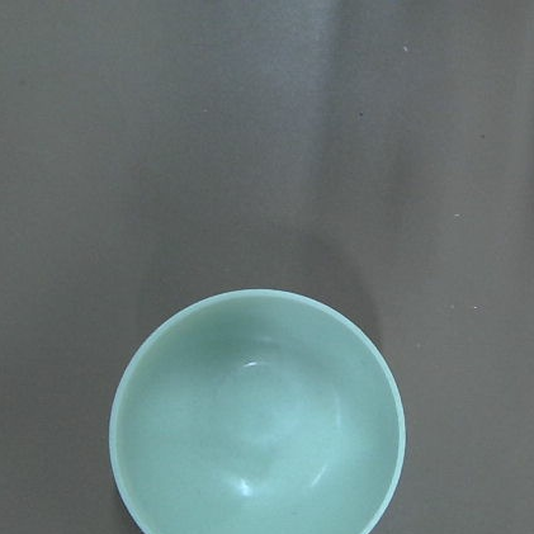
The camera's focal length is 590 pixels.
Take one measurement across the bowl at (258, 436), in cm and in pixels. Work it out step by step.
Actual size ≈ 13.4 cm
Edge pixels: (109, 436), (403, 436)
Size in the image = 403 − 109 = 294 px
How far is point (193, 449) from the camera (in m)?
0.310
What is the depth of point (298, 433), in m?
0.319
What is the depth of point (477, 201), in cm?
33.0
